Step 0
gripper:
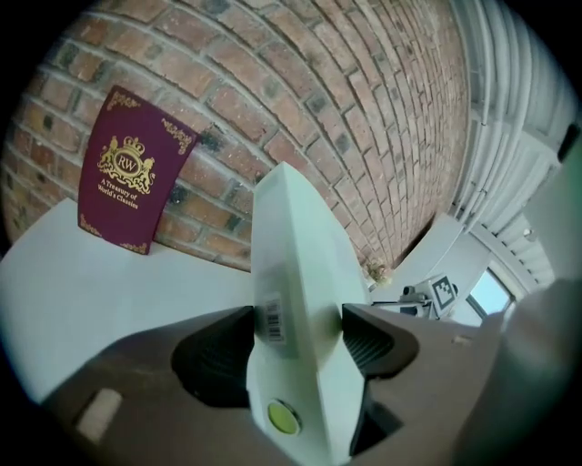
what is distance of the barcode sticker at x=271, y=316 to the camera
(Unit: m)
0.077

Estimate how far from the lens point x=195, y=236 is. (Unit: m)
0.250

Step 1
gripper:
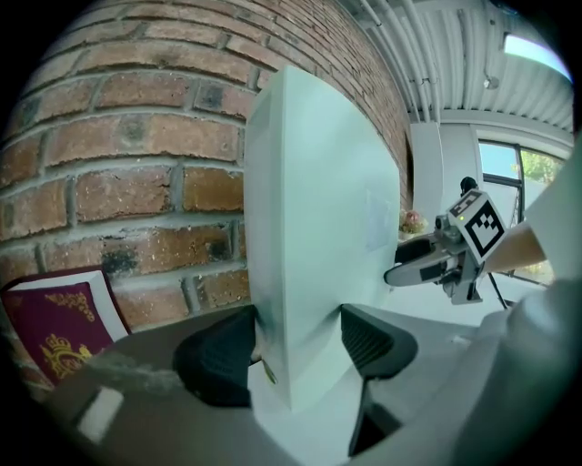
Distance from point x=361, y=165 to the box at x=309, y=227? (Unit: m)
0.068

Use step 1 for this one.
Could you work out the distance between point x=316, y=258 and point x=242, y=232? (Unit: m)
0.121

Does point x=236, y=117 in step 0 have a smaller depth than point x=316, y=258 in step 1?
no

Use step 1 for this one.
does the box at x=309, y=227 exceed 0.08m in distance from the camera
no

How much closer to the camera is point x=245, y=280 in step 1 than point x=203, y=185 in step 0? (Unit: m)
0.035

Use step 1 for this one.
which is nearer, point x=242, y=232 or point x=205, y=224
point x=205, y=224

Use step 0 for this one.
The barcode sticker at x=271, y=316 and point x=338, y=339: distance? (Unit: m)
0.049

